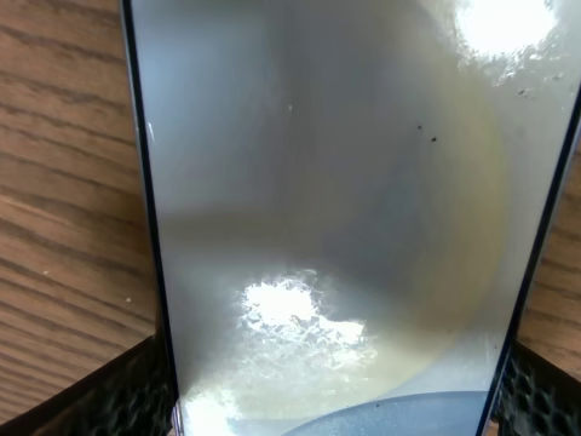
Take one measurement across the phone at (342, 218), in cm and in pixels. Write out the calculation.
Real size ≈ 8.1 cm
Edges: (149, 218), (551, 218)
Size in pixels = 551 − 149 = 402 px
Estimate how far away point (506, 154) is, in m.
0.07
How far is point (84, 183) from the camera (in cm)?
8.1
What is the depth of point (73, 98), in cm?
7.4
